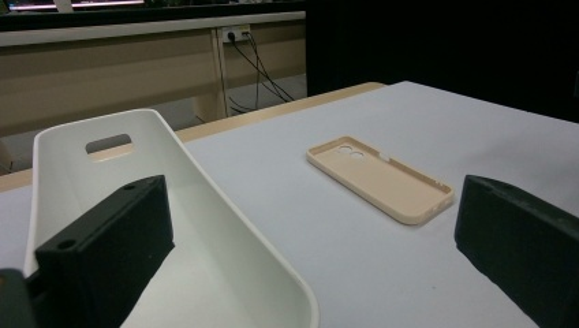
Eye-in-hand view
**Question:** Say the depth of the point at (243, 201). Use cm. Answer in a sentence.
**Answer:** The distance from the camera to the point at (243, 201) comes out to 31.3 cm.

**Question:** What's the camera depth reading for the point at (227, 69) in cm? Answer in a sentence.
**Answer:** Relative to the camera, the point at (227, 69) sits at a depth of 163.5 cm.

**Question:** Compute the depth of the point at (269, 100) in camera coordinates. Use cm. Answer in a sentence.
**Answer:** The point at (269, 100) appears at a camera distance of 215.8 cm.

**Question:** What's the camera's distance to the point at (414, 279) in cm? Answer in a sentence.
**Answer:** The camera is separated from the point at (414, 279) by 22.9 cm.

